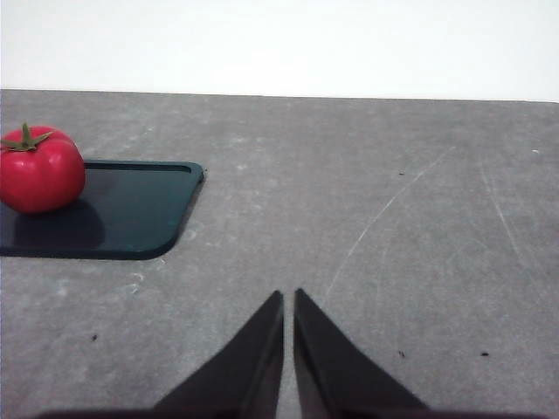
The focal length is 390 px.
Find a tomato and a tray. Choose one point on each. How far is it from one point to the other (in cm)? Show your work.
Tomato: pixel (41, 161), depth ≈ 33.1 cm
Tray: pixel (127, 214), depth ≈ 36.5 cm
Gap in the image plane ≈ 7.3 cm
Depth gap = 36.5 - 33.1 = 3.4 cm
Straight-line distance = sqrt(gap in the image plane^2 + depth gap^2) = sqrt(7.3^2 + 3.4^2) = 8.1 cm
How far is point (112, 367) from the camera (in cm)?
23.4
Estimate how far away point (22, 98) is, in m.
0.65
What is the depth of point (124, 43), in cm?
64.8
